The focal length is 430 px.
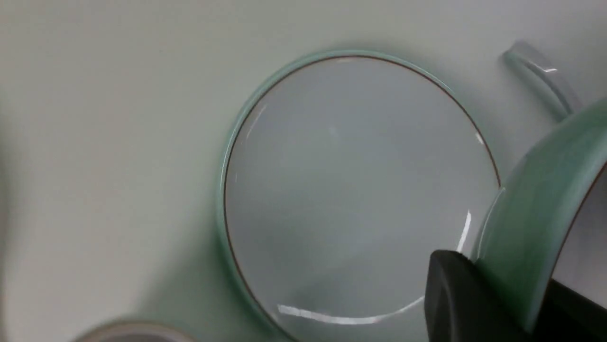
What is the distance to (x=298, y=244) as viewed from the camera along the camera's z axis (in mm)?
230

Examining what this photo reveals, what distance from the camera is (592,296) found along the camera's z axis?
287 millimetres

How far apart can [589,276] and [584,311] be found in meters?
0.245

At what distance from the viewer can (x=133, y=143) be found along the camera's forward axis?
0.224m

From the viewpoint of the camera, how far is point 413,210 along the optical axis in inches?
10.09

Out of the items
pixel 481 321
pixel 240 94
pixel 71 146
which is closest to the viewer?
pixel 481 321

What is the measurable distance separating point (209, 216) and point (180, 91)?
70 millimetres

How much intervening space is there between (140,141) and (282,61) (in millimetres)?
94

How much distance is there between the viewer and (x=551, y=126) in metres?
0.304

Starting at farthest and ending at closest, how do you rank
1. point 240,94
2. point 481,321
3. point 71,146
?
point 240,94, point 71,146, point 481,321

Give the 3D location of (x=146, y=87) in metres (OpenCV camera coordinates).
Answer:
(-0.085, -0.048, 0.232)

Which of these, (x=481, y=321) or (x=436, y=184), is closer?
(x=481, y=321)

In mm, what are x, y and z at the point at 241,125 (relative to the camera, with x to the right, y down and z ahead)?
(-35, -28, 232)

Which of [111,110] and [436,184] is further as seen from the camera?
[436,184]

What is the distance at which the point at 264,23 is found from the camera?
0.259m

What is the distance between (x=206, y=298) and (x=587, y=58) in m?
0.325

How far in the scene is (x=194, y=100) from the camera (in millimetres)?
237

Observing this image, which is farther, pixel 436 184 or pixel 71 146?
pixel 436 184

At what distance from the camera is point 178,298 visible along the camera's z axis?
21.5 cm

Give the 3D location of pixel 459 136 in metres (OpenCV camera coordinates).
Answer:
(0.101, -0.026, 0.280)

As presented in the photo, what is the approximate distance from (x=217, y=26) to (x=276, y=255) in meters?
0.136

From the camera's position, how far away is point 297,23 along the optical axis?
0.265m

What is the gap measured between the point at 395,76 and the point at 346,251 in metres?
0.112
